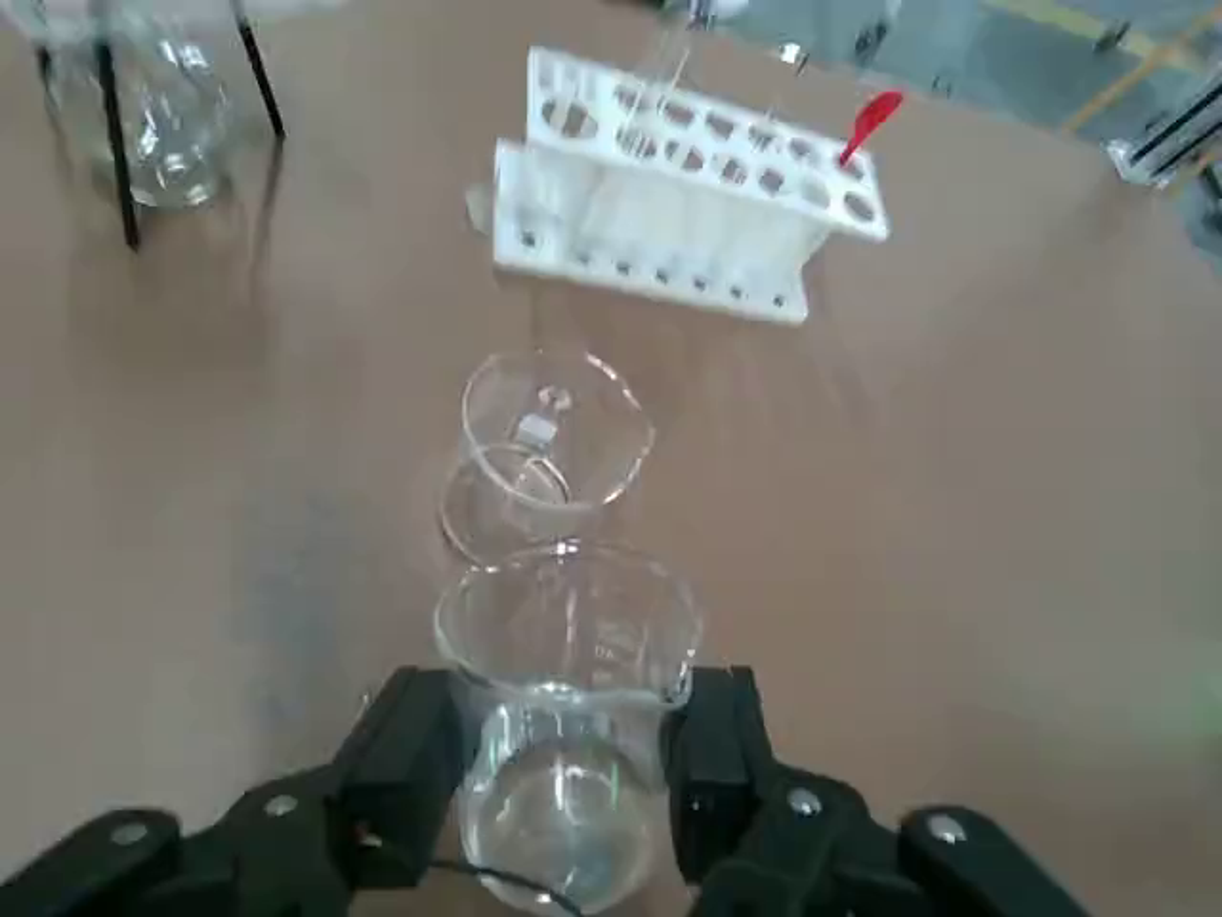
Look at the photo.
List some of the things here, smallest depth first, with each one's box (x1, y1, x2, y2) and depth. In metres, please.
1. black metal tripod stand: [36, 0, 286, 250]; 0.293 m
2. white test tube rack: [493, 48, 890, 325]; 0.421 m
3. red plastic dropper: [838, 90, 903, 166]; 0.425 m

